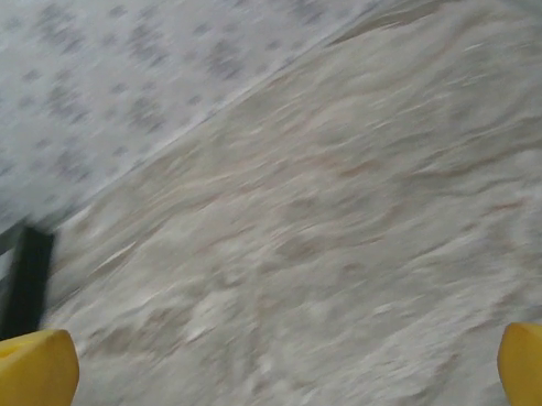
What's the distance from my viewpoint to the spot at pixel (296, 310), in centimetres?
I'd estimate 31.1 centimetres.
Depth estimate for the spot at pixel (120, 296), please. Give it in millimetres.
Looks like 415 millimetres.
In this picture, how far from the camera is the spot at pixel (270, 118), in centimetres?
It's about 45.1 centimetres away.
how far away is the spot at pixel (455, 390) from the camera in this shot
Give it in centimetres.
23.4 centimetres.
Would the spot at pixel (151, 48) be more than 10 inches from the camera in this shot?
Yes.
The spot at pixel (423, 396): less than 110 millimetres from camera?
No.
